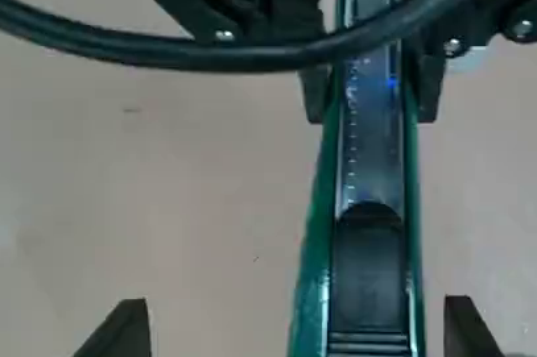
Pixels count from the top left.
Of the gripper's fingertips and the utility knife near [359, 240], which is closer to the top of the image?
The utility knife near [359, 240] is nearer the top of the image than the gripper's fingertips.
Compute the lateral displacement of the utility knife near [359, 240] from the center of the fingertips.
Probably 1.7 centimeters to the right.
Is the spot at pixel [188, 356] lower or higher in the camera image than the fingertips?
In the camera image, the spot at pixel [188, 356] appears lower than the fingertips.
